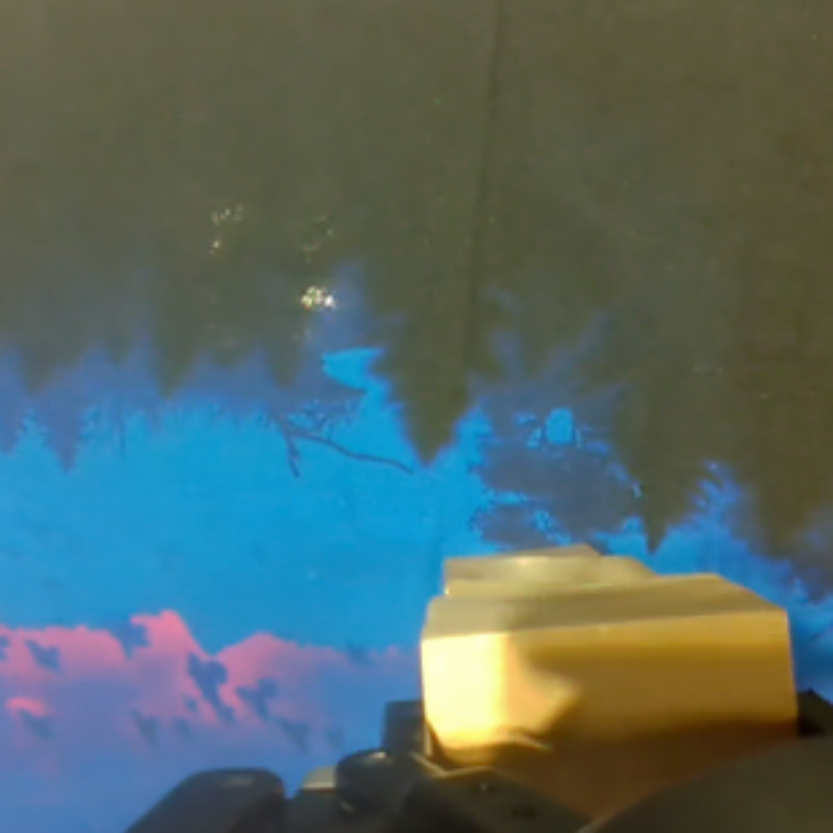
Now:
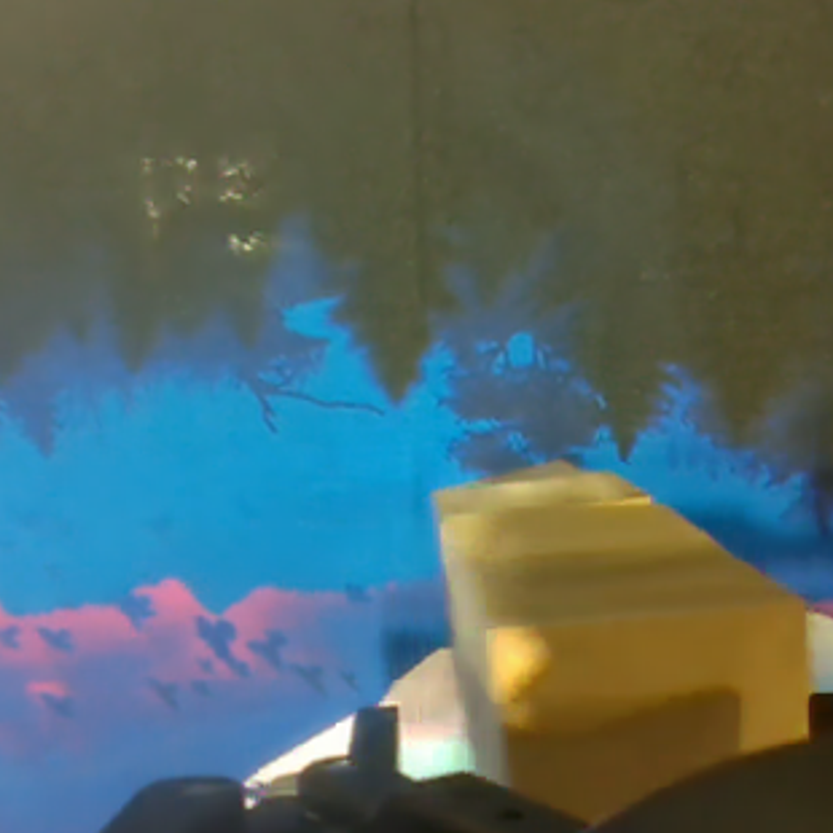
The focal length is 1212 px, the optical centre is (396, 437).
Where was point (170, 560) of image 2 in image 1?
[171, 592]
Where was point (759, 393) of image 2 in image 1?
[801, 504]
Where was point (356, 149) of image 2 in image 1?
[418, 203]
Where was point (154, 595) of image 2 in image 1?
[151, 625]
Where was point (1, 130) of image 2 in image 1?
[70, 140]
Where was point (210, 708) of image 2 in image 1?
[191, 751]
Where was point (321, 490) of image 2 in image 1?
[335, 541]
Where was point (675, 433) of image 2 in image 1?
[709, 534]
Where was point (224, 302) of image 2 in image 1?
[264, 338]
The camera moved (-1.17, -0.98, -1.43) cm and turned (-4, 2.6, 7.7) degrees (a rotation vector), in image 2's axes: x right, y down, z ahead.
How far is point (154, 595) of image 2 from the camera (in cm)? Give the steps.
In image 1: (151, 625)
Lens distortion: small
With the camera's turn undone = (151, 625) rotated by (4, -2.6, -7.7) degrees = (118, 576)
Shift in x = 118 - 154 = -36 px
Pixels from centre = 118 - 396 = -278 px
Depth = (focal length * move right - pixels from centre * move ahead) / shift = (1212 * (-1.17) - (-278) * (-1.43)) / (-36) = (-1418.04 - 397.54) / (-36) = -1815.58 / (-36) = 50.4 cm
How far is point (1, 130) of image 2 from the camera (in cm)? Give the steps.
In image 1: (70, 140)
Lens distortion: small
With the camera's turn undone = (70, 140) rotated by (4, -2.6, -7.7) degrees = (-40, 96)
Shift in x = -40 - 1 = -41 px
Pixels from centre = -40 - 396 = -436 px
Depth = (focal length * move right - pixels from centre * move ahead) / shift = (1212 * (-1.17) - (-436) * (-1.43)) / (-41) = (-1418.04 - 623.48) / (-41) = -2041.52 / (-41) = 49.8 cm
